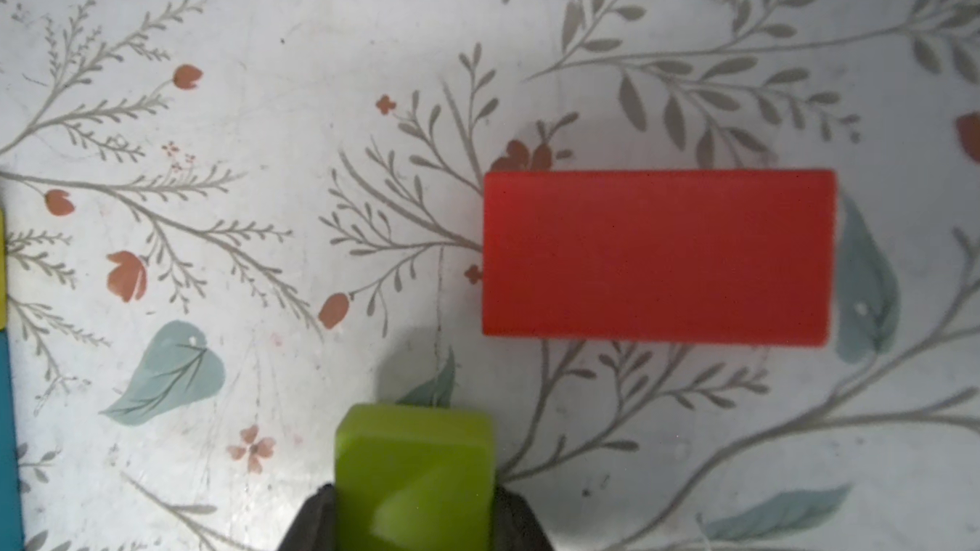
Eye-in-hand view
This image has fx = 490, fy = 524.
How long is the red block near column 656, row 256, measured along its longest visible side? 6.0cm
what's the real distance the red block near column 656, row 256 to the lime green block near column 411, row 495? 6.0cm
